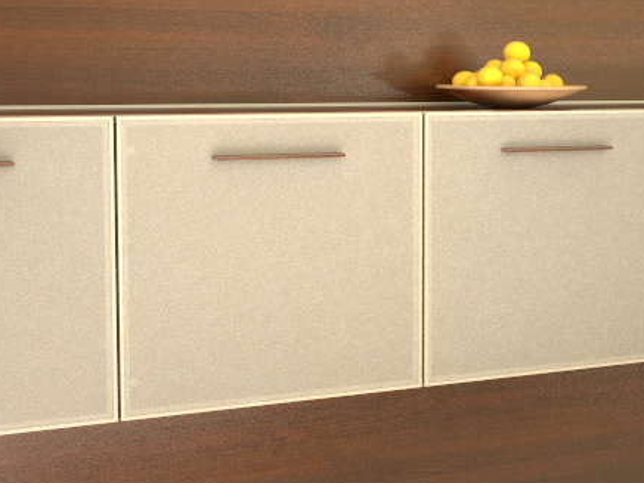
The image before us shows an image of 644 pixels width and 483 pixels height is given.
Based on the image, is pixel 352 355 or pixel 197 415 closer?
pixel 352 355

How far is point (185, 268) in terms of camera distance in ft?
8.26

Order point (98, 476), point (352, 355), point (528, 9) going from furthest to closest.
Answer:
point (528, 9)
point (98, 476)
point (352, 355)

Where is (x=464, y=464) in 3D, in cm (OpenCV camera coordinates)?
(34, 53, 316)

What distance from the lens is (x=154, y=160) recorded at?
2472 mm

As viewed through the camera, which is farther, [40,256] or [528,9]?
[528,9]

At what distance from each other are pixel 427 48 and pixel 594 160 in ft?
1.60

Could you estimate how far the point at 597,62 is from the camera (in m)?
3.16

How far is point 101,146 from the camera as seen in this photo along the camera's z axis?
7.99 ft

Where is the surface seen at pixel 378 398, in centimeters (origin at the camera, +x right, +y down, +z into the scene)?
(13, 36, 307)

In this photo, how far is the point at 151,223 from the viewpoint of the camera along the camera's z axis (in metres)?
2.49

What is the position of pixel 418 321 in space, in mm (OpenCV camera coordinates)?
(199, 163, 2697)

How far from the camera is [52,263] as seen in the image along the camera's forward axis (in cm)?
243

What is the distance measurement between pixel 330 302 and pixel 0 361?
622 millimetres

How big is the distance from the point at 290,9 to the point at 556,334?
0.92 m

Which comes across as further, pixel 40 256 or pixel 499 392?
pixel 499 392

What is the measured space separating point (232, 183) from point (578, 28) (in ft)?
3.52

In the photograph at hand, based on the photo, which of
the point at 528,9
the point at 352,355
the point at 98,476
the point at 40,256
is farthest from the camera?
the point at 528,9

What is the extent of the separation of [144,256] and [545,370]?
907mm

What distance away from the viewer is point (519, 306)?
2772 millimetres

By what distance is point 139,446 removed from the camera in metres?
2.89

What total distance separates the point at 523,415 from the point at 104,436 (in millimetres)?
1007

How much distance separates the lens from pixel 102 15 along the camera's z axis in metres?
2.75
